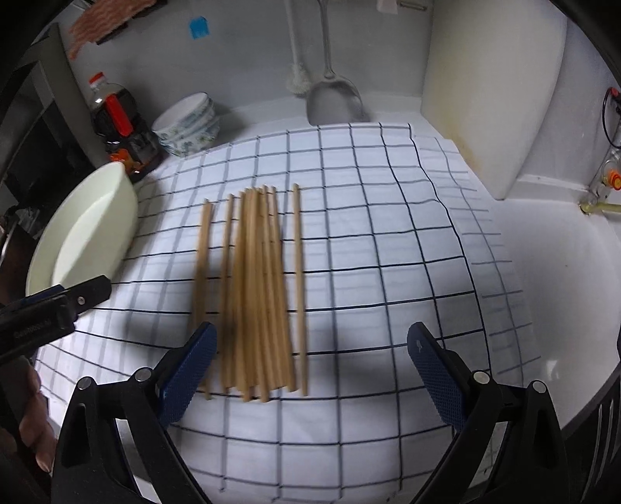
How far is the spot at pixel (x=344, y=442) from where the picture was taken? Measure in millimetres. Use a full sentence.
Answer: Judging by eye, the spot at pixel (x=344, y=442) is 146 millimeters from the camera.
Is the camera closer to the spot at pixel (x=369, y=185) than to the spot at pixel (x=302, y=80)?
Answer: Yes.
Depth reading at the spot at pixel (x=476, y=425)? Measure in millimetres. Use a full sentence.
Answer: From where the picture was taken, the spot at pixel (x=476, y=425) is about 43 millimeters away.
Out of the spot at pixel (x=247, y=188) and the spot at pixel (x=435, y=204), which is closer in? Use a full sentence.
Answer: Depth-wise, of the spot at pixel (x=247, y=188) and the spot at pixel (x=435, y=204), the nearer is the spot at pixel (x=435, y=204).
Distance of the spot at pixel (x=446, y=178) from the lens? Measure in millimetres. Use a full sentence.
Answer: In this image, the depth of the spot at pixel (x=446, y=178) is roughly 283 millimeters.
